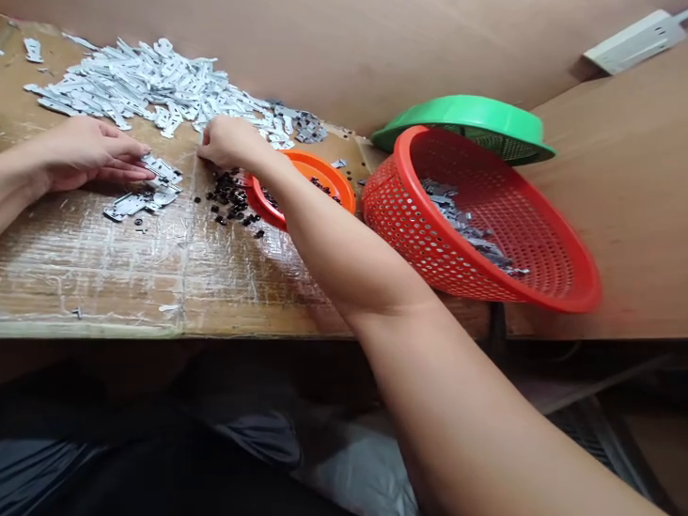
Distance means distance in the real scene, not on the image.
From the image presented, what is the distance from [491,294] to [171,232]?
43.9 cm

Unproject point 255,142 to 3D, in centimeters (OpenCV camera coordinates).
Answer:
(-9.6, -17.8, 32.6)

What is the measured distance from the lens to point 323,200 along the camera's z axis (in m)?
0.329

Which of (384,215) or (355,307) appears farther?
(384,215)

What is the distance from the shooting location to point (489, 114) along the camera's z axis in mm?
570

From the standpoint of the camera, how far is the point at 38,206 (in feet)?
0.733

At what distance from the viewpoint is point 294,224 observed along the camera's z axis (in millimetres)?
333

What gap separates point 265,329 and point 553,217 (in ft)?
2.065

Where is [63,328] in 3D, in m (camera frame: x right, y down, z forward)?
(-0.243, 0.090, 0.215)

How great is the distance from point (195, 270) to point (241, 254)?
6.8 centimetres

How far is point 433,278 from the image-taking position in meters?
0.517

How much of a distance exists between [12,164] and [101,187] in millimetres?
124

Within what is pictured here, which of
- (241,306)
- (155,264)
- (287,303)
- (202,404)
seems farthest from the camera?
(202,404)

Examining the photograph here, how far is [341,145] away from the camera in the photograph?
0.649m

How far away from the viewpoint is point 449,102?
55.8 cm

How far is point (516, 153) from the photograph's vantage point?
67.6cm

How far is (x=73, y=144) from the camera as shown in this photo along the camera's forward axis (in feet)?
0.604

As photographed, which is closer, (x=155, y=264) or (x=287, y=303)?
(x=155, y=264)

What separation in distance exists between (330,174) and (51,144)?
42.1 cm

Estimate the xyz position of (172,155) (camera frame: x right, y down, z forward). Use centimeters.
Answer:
(-22.8, -18.8, 35.6)

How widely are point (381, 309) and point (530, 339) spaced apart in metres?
0.513

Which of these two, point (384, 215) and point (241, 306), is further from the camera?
point (384, 215)

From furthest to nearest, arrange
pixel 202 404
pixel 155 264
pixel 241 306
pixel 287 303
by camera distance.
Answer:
pixel 202 404
pixel 287 303
pixel 241 306
pixel 155 264
